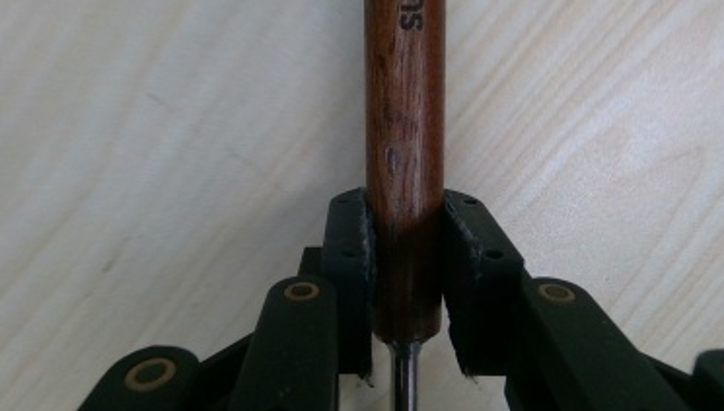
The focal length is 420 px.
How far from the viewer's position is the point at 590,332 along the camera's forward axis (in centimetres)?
6.2

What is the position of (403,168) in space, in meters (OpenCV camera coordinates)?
(0.008, -0.007, 0.083)

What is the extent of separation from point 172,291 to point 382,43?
3.44 inches

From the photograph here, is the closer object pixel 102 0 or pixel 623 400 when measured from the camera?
pixel 623 400

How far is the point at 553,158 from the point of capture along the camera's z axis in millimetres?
111

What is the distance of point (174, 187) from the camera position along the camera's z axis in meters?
0.114

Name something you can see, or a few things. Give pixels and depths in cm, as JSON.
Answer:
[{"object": "thin metal shaft", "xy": [403, 384], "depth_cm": 8.9}, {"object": "brown wooden handle", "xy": [403, 110], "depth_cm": 8.1}]

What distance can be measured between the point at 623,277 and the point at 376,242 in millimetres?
75

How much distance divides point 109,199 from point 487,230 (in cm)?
9.9

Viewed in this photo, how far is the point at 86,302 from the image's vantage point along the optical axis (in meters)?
0.119

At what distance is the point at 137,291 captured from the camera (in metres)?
0.118

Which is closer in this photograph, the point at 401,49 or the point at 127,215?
the point at 401,49

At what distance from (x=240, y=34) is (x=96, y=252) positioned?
71mm

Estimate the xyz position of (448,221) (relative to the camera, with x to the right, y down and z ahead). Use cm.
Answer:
(1.7, 0.3, 8.5)

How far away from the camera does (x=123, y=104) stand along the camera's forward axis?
0.366 feet

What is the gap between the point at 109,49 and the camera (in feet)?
0.360

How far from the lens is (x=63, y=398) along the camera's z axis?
4.83 inches

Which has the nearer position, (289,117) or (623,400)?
(623,400)
